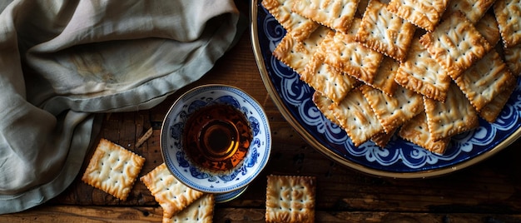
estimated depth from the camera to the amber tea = 81.4cm
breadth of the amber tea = 6.7cm
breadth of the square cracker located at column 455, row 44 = 5.5cm
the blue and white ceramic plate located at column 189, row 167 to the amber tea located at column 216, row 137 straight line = 4.8cm
